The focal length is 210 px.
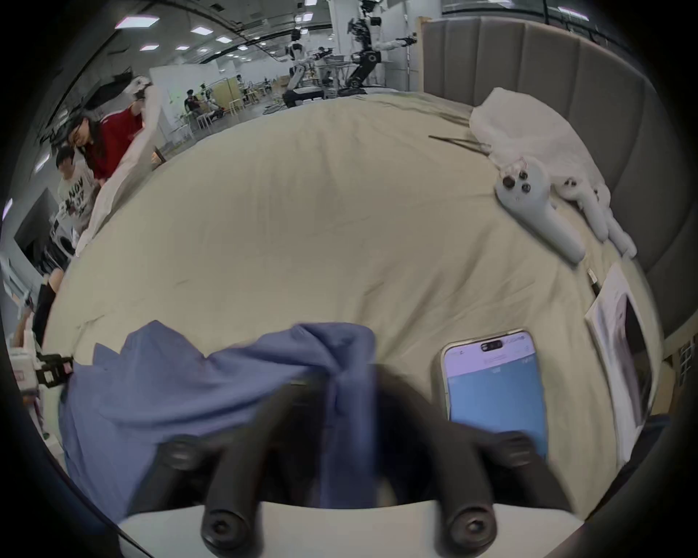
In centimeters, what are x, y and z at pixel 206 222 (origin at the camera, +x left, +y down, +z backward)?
(16.5, -6.6, -19.7)

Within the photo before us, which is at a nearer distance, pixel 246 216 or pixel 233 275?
pixel 233 275

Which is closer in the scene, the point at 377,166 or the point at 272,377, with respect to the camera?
the point at 272,377

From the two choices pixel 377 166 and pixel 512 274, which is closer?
pixel 512 274

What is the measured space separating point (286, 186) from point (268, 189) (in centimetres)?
2.3

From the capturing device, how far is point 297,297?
0.442ft

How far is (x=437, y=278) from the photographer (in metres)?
0.13

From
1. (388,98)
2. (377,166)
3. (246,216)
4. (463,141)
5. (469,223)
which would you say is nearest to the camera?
(469,223)

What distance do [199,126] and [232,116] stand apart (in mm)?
1166

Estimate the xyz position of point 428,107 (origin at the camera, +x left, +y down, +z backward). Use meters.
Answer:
(-0.207, -0.453, -0.394)

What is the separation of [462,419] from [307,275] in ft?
0.44

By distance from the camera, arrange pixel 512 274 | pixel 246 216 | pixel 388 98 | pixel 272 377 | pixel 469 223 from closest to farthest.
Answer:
pixel 272 377
pixel 512 274
pixel 469 223
pixel 246 216
pixel 388 98

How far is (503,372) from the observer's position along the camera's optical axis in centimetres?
9.2

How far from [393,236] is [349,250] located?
0.121ft

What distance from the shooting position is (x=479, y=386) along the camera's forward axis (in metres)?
0.09

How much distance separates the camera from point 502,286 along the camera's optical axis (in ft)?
0.41

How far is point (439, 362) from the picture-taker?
0.339 feet

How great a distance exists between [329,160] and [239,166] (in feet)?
0.53

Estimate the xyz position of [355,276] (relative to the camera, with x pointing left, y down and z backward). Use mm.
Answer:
(-4, -2, -140)

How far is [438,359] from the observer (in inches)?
4.09

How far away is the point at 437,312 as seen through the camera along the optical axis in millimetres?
121

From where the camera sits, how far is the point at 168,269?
166mm

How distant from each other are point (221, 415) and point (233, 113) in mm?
6828
